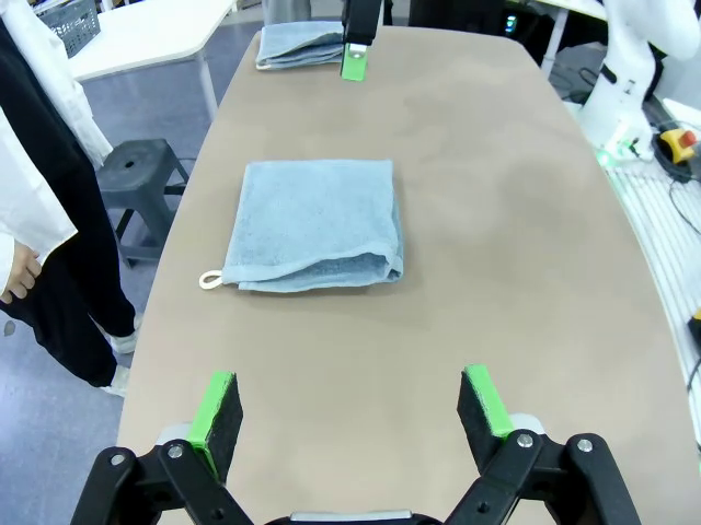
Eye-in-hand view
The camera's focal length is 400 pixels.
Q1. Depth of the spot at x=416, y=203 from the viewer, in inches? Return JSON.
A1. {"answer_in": 18.1}

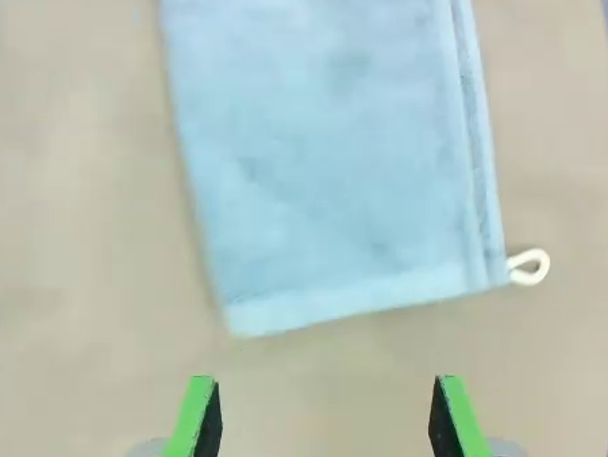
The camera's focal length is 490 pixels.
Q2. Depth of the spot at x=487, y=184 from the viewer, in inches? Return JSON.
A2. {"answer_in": 11.0}

